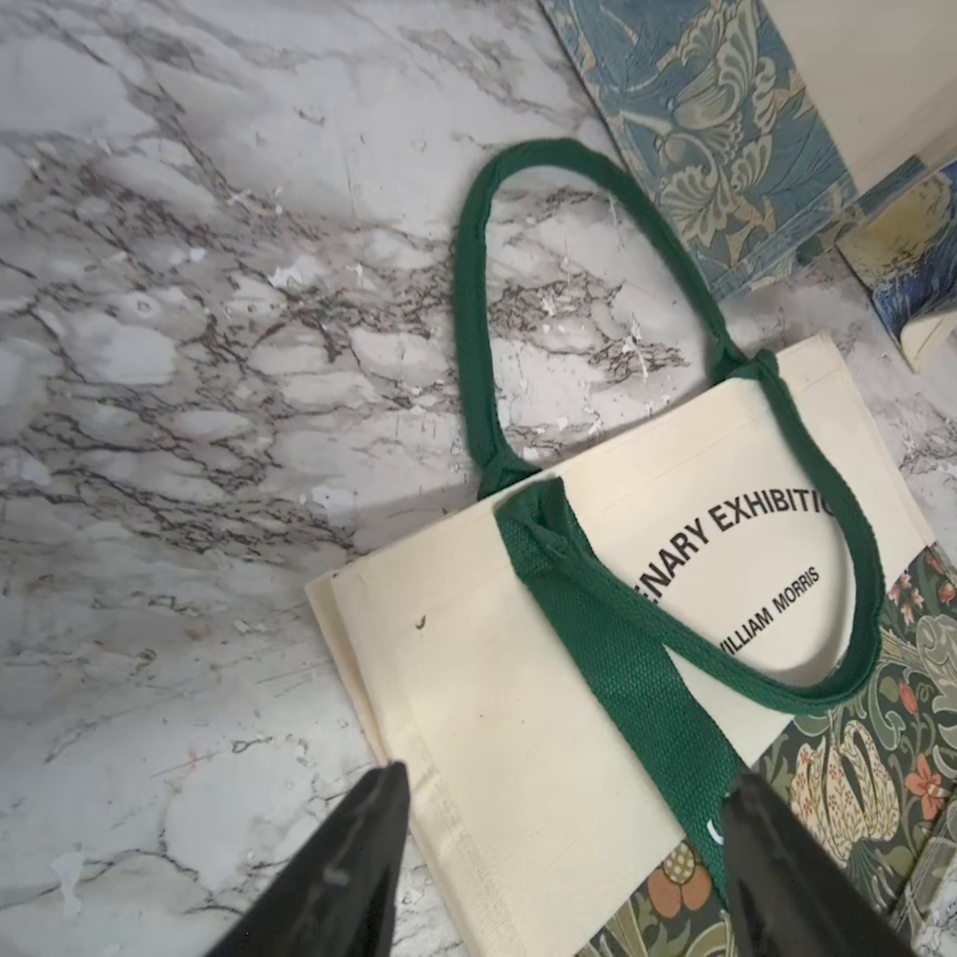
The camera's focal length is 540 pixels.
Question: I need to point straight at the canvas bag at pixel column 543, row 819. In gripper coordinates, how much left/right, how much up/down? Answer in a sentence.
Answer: The in-plane displacement from the gripper axis to the canvas bag at pixel column 543, row 819 amounts to 0.6 centimeters left and 10.8 centimeters down.

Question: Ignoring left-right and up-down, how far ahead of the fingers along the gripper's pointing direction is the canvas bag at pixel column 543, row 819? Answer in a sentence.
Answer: The gripper's remaining advance to be level with the canvas bag at pixel column 543, row 819 is 6.6 centimeters.

